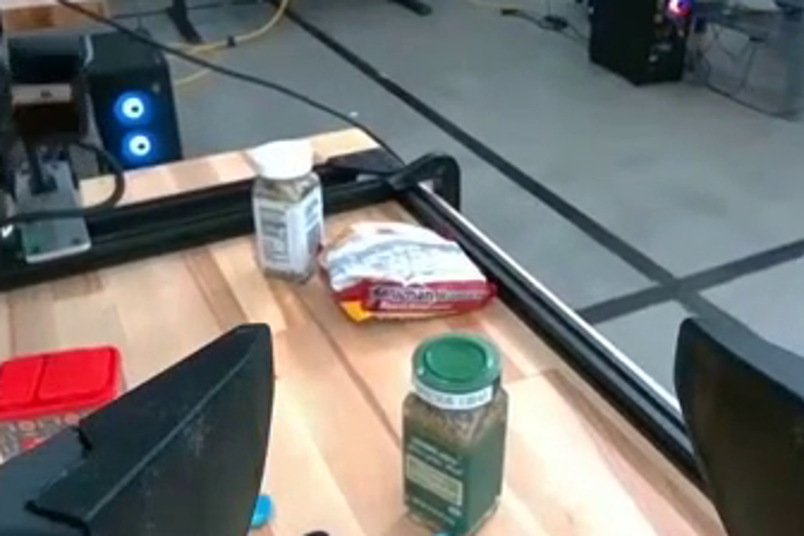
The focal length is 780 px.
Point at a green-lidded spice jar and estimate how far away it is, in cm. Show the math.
Pixel: (458, 400)
Edge pixels: (403, 436), (506, 436)
Apparent size = 506 - 403 = 103 px
True size ~ 5.3 cm
Depth = focal length * true size / apparent size = 780 * 5.3 / 103 = 40.1 cm
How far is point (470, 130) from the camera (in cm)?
313.2
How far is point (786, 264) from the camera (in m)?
2.269
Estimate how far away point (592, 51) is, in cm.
377.8
